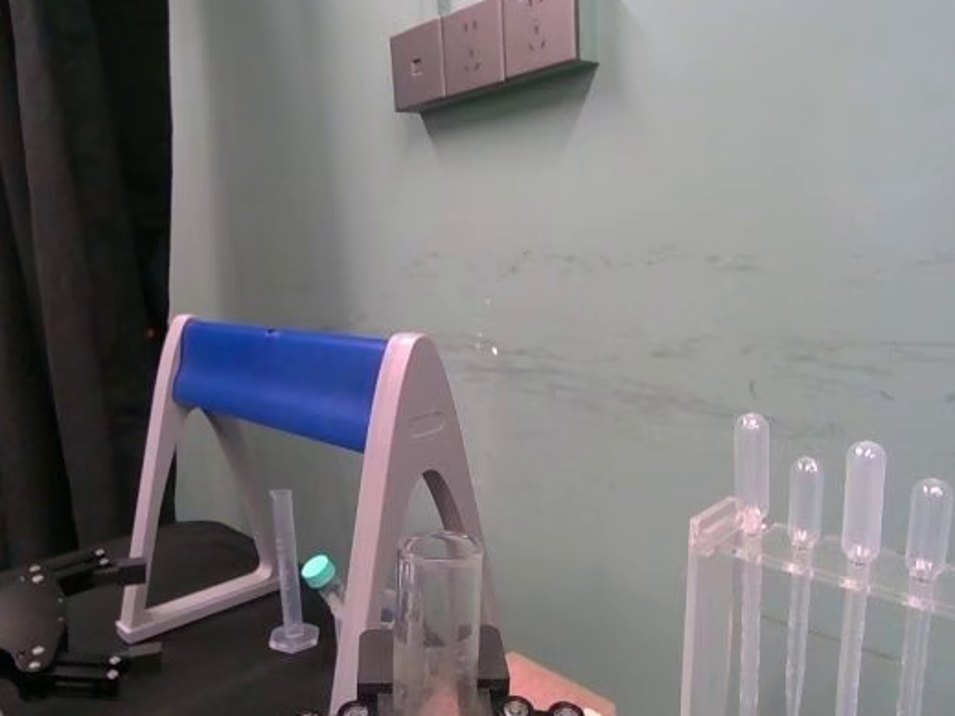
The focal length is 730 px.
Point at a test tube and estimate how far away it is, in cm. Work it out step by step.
Location: (295, 634)
Opposite edges: (293, 512), (293, 652)
Apparent size = 652 - 512 = 140 px
Physical size: about 11.6 cm
Depth = focal length * physical size / apparent size = 730 * 11.6 / 140 = 60.5 cm
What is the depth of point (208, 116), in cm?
126.6
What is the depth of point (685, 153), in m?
0.647
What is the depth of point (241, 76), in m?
1.163
